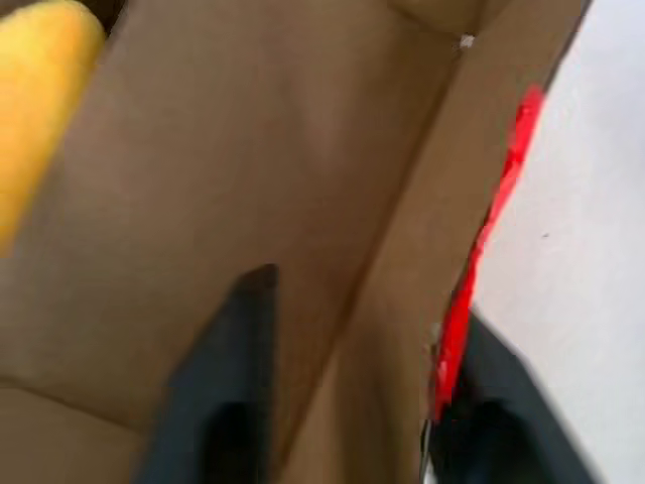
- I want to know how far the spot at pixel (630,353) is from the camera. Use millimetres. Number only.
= 140
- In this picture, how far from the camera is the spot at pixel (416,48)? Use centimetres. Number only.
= 13.6
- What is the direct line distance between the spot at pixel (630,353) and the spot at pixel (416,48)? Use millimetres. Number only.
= 132
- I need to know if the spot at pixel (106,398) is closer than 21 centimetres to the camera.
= Yes
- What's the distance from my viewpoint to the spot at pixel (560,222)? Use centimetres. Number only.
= 15.1
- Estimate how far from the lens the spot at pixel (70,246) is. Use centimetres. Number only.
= 11.2
